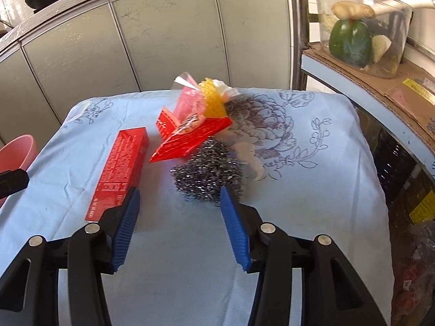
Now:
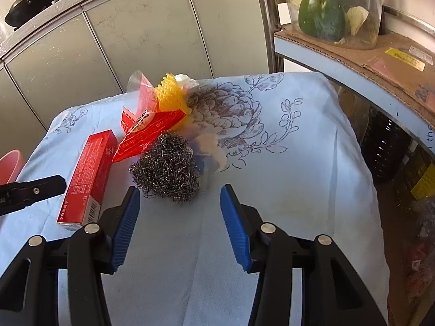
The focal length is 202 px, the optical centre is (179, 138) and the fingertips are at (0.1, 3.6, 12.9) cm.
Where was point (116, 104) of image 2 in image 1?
[146, 101]
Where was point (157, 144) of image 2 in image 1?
[205, 149]
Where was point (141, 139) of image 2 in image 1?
[184, 141]
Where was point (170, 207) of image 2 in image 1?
[210, 212]
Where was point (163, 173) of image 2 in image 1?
[211, 178]
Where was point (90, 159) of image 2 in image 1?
[123, 155]
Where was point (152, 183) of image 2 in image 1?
[197, 187]
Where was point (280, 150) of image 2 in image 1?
[311, 165]
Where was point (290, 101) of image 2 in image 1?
[320, 121]
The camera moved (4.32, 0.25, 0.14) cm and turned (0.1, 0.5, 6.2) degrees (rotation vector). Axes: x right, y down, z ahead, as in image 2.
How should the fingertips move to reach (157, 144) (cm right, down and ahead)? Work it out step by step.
Same point in image 1: (205, 149)
Lens distortion: small
Without the rotation = (205, 149) rotated by (-0.1, -0.5, -6.2) degrees = (204, 147)
Disparity in x = 204 - 157 = 47 px
Pixels from centre = 204 - 179 = 25 px
Depth = (focal length * move right - pixels from centre * move ahead) / disparity = (202 * 4.32 - 25 * 0.14) / 47 = (872.64 - 3.5) / 47 = 869.14 / 47 = 18.5 cm
Right of the camera = (x - centre x) * depth / focal length = (157 - 179) * 18.5 / 202 = -2.0 cm
Down from the camera = (y - centre y) * depth / focal length = (144 - 138) * 18.5 / 202 = 0.5 cm
Offset = (right, down, depth) - fingertips = (-2.0, 0.5, 18.5) - (0.1, 3.6, 12.9) = (-2.1, -3.1, 5.6) cm
Between the fingers? no
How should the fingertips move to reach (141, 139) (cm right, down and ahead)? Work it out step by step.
Same point in image 1: (184, 141)
Lens distortion: small
Without the rotation = (184, 141) rotated by (-0.1, -0.5, -6.2) degrees = (183, 141)
Disparity in x = 183 - 141 = 42 px
Pixels from centre = 183 - 179 = 4 px
Depth = (focal length * move right - pixels from centre * move ahead) / disparity = (202 * 4.32 - 4 * 0.14) / 42 = (872.64 - 0.56) / 42 = 872.08 / 42 = 20.8 cm
Right of the camera = (x - centre x) * depth / focal length = (141 - 179) * 20.8 / 202 = -3.9 cm
Down from the camera = (y - centre y) * depth / focal length = (139 - 138) * 20.8 / 202 = 0.1 cm
Offset = (right, down, depth) - fingertips = (-3.9, 0.1, 20.8) - (0.1, 3.6, 12.9) = (-4.0, -3.5, 7.9) cm
Between the fingers? no
